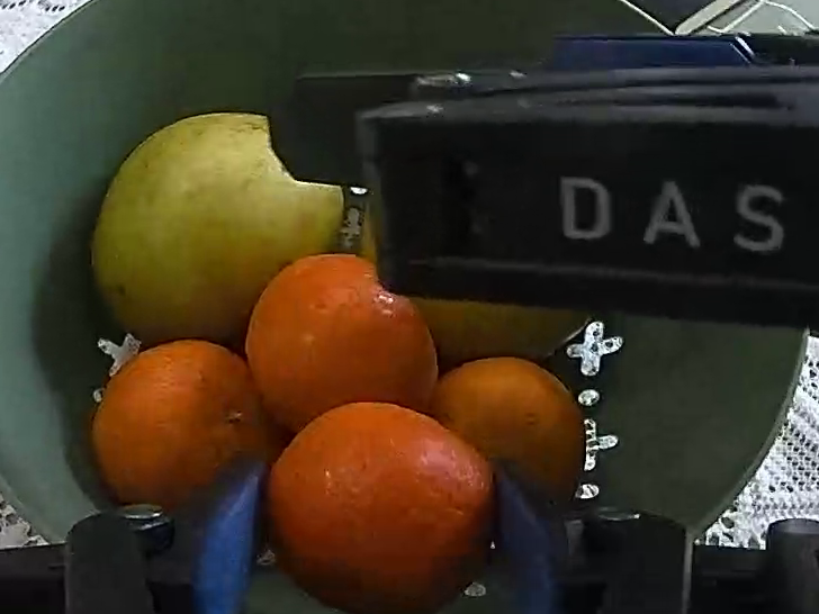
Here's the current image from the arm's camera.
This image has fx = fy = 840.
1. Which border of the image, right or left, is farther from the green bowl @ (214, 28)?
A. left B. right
B
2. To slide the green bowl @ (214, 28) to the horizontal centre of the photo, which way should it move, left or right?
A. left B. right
B
